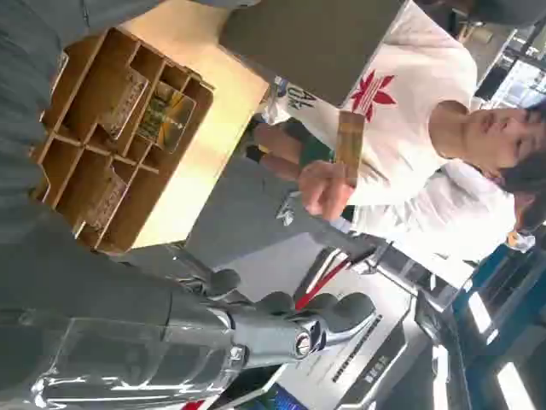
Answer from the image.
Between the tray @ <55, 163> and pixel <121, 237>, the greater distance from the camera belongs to pixel <121, 237>.
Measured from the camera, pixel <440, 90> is 848 mm away.
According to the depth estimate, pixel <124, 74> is 305 mm from the camera.
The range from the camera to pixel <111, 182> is 334 mm.
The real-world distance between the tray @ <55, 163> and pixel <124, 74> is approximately 101 mm.
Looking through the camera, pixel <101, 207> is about 337 mm away.
